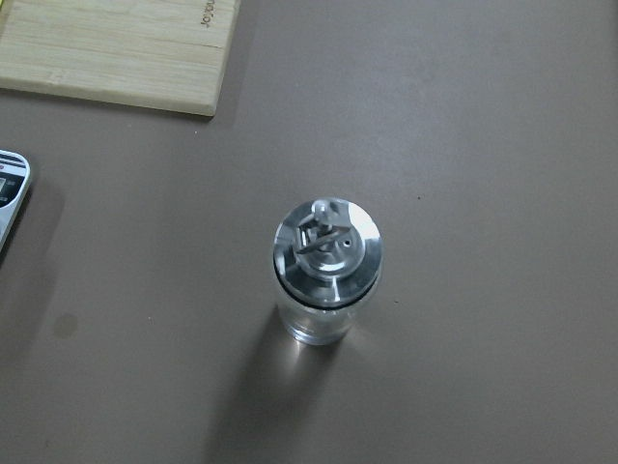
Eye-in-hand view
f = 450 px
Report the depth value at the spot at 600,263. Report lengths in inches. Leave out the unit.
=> 15.0
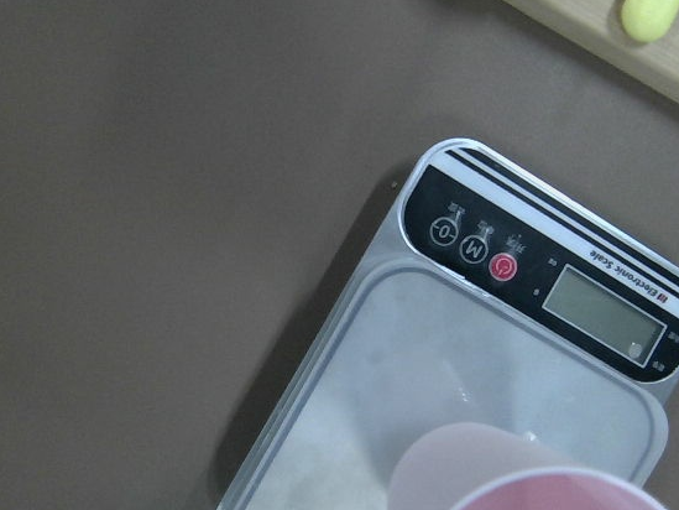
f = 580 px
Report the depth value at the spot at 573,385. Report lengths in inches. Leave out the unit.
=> 8.9
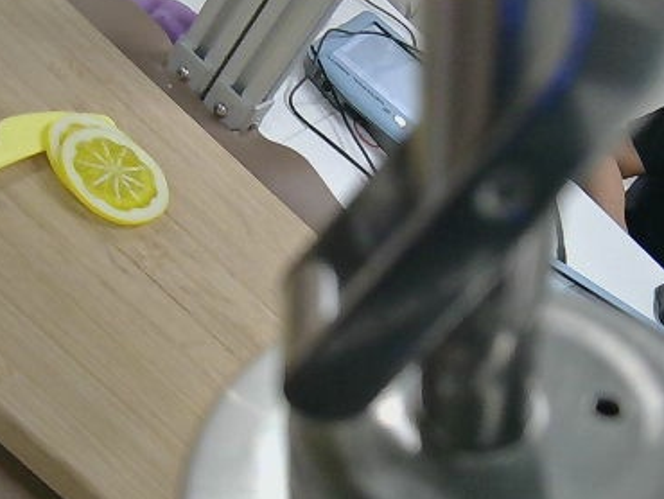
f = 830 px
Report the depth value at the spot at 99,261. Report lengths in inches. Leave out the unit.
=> 15.4
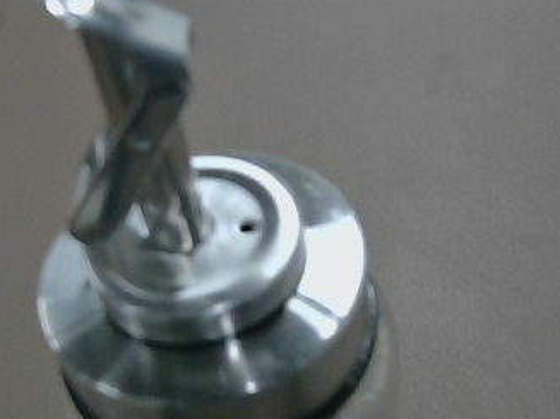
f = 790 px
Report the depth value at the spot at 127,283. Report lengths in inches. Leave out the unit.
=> 4.4
